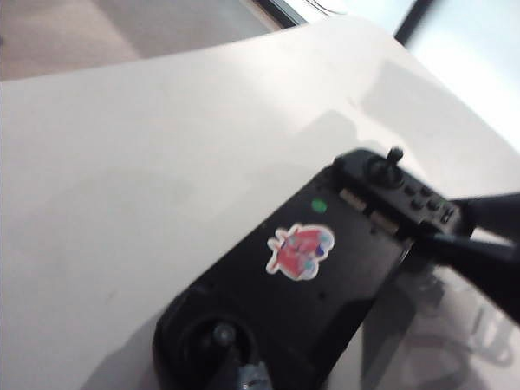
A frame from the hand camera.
The distance separating the reddish sticker from the fingertips is 14.1cm.
